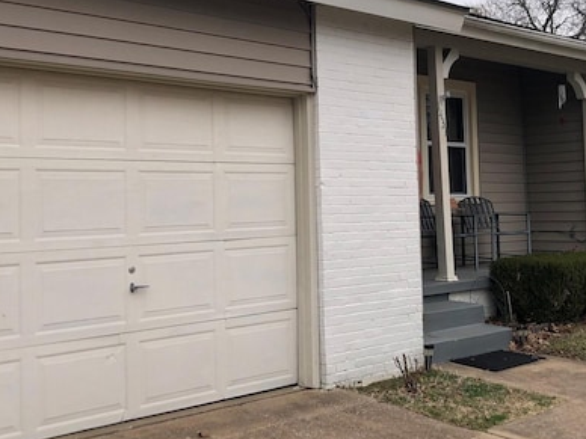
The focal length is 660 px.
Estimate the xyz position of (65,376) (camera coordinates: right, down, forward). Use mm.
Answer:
(-1350, 930, 4033)

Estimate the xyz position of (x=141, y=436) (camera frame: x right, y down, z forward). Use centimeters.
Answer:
(-90, 128, 402)

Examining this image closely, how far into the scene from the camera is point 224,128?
15.5 ft

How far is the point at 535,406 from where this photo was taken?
14.7 ft

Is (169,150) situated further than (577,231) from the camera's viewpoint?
No

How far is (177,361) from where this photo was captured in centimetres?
447

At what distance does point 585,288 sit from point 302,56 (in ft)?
13.7

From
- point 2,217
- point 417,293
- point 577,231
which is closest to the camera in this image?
point 2,217

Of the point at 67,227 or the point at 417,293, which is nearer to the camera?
the point at 67,227

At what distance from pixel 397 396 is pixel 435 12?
3111 millimetres

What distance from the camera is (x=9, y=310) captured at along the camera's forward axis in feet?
12.6

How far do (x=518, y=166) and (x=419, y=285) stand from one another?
395 cm

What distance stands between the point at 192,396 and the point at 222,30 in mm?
2484

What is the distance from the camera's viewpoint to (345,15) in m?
5.14

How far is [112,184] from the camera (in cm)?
422

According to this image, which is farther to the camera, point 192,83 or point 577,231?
point 577,231

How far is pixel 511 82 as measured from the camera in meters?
8.72

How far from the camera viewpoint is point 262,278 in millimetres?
4901

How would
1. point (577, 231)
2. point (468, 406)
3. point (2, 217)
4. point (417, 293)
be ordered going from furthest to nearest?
point (577, 231)
point (417, 293)
point (468, 406)
point (2, 217)

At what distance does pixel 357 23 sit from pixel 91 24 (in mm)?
2179

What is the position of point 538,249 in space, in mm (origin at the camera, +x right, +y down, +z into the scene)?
(3251, 396, 8728)

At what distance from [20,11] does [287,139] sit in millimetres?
2079

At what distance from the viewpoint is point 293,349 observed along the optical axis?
5046 millimetres
